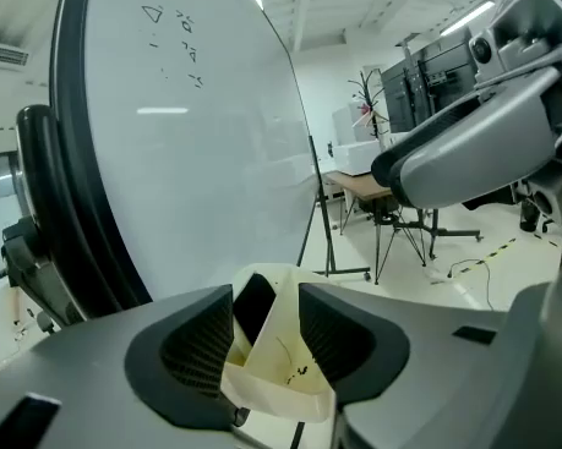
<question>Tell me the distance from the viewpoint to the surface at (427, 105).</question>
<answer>Looks like 109.3 cm.</answer>
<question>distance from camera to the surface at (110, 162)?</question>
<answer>Roughly 7.8 cm from the viewpoint.</answer>
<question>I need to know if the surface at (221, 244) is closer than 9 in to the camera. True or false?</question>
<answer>true</answer>
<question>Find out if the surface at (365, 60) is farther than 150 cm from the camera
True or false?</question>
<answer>true</answer>
